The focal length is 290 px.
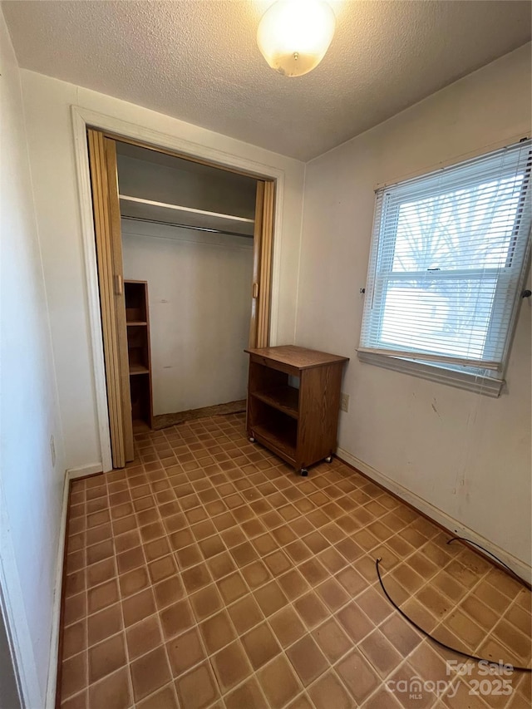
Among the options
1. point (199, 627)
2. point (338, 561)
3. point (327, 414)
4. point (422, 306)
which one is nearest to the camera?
point (199, 627)

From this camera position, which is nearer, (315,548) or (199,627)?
(199,627)

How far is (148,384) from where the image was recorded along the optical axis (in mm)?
2568

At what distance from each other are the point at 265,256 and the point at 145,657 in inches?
95.0

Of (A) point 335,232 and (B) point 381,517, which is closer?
(B) point 381,517

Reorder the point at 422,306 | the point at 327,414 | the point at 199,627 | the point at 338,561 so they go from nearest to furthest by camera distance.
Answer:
the point at 199,627, the point at 338,561, the point at 422,306, the point at 327,414

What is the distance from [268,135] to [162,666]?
2878 mm

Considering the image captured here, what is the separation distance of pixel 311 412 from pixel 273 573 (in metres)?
0.98

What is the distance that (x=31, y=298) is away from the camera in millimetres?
1312

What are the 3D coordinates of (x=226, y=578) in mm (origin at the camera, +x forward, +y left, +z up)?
(1313, 181, -1026)

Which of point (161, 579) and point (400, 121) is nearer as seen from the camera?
point (161, 579)

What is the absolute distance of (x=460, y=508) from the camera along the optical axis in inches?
62.2

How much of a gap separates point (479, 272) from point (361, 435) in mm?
1279

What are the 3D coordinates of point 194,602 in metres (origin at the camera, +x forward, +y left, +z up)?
(1.21, 0.30, -1.05)

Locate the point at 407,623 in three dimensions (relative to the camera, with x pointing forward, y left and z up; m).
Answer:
(1.17, -0.58, -1.10)

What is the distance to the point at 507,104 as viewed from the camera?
1.31 metres

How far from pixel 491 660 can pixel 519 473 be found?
739 mm

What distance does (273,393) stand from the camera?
2.49 m

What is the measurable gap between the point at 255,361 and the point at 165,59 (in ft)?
6.05

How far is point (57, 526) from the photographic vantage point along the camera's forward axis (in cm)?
140

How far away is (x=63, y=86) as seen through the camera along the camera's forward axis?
5.20 ft

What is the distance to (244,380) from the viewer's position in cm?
342

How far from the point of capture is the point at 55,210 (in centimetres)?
166
